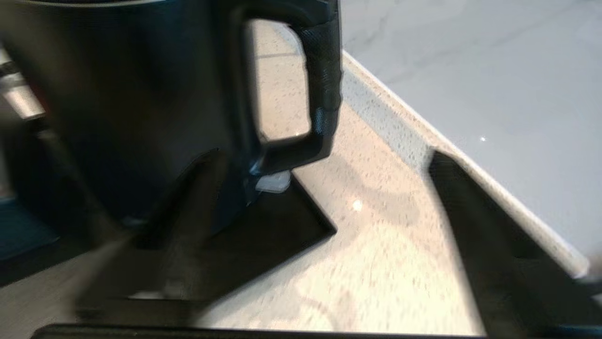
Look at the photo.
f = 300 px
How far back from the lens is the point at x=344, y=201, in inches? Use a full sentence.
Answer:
Along the camera's viewing axis, the point at x=344, y=201 is 11 in out.
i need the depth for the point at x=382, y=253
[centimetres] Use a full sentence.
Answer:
Along the camera's viewing axis, the point at x=382, y=253 is 26 cm out.
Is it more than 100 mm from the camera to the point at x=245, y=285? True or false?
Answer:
true
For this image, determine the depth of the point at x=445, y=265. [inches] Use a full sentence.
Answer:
The point at x=445, y=265 has a depth from the camera of 10 in.
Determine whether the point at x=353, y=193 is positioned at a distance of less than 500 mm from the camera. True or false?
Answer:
true
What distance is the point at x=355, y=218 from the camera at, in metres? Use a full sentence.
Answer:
The point at x=355, y=218 sits 0.27 m from the camera.
